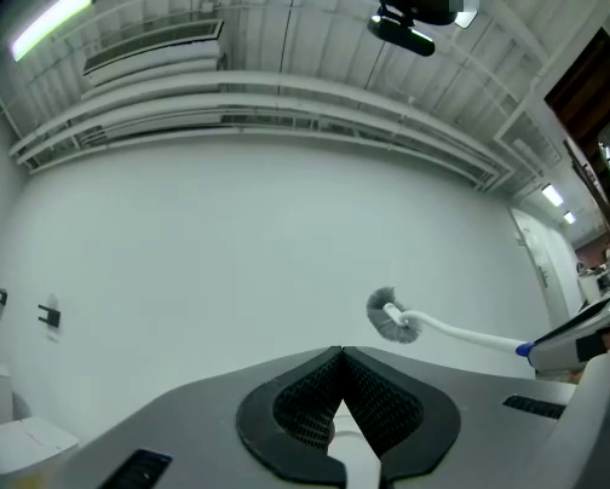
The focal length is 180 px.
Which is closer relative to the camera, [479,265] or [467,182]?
[479,265]

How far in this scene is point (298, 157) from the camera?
1.324m

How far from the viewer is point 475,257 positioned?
1077 mm

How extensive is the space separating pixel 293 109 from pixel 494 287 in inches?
82.24

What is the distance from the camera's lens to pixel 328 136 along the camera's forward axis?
1338 millimetres

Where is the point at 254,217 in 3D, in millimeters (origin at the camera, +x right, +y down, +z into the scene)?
(-279, -152, 1018)

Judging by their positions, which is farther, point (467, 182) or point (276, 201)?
point (467, 182)

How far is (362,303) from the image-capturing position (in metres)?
0.837

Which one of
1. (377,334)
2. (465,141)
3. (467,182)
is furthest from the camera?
(467,182)

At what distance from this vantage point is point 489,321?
80.1 cm

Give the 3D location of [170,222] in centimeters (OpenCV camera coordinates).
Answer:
(-76.3, -13.3, 94.4)

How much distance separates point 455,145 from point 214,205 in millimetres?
2107

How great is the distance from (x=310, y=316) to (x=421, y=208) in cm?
117.0

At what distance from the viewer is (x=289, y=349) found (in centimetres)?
70.9

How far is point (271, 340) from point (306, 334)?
0.153m

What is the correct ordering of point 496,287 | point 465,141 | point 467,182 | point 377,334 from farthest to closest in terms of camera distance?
point 467,182
point 465,141
point 496,287
point 377,334

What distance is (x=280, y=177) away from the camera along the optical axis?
1198 mm

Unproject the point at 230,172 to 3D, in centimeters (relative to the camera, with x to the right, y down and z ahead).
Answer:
(-50.1, -47.9, 117.5)

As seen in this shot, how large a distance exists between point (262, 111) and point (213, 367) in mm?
1620

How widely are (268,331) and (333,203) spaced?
815 millimetres

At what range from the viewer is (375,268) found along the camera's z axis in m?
0.940

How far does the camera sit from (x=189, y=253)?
86.9 cm
